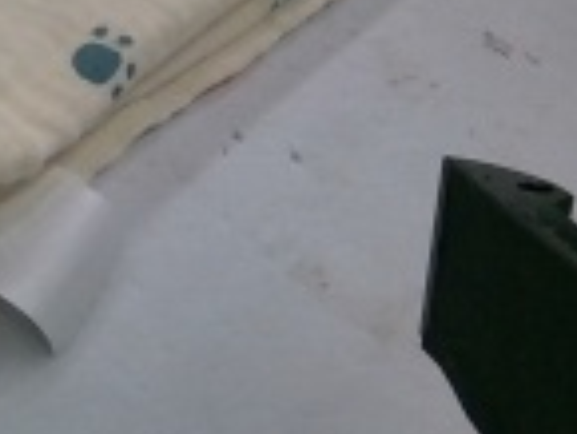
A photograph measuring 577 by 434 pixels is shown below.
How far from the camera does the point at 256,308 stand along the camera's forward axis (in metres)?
0.18

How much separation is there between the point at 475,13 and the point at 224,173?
97mm

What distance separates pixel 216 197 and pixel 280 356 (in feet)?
0.13

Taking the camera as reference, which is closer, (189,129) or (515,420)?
(515,420)

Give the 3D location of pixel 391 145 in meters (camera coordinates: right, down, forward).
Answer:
(0.023, -0.017, 0.215)

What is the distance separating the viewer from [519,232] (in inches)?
3.74

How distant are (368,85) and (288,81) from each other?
2.1cm

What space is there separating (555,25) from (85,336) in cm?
16.4

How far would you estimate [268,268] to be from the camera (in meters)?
0.19

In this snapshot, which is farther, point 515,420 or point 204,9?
point 204,9

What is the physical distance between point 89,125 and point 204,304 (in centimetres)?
4.3

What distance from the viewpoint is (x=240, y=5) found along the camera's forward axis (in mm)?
208

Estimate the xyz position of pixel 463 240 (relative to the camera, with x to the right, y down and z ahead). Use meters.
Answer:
(0.019, 0.003, 0.106)

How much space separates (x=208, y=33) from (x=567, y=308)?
0.443ft

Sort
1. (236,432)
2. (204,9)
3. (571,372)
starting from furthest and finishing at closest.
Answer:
(204,9) → (236,432) → (571,372)

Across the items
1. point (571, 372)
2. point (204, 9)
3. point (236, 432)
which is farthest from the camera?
point (204, 9)

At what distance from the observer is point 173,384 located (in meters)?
0.17

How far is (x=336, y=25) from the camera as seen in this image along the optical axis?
0.24 metres

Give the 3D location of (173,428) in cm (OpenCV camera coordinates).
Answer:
(-2.2, 3.9, 16.0)

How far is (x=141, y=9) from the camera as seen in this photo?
184 mm

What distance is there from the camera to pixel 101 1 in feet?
0.61

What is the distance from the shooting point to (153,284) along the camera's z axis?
0.18 metres
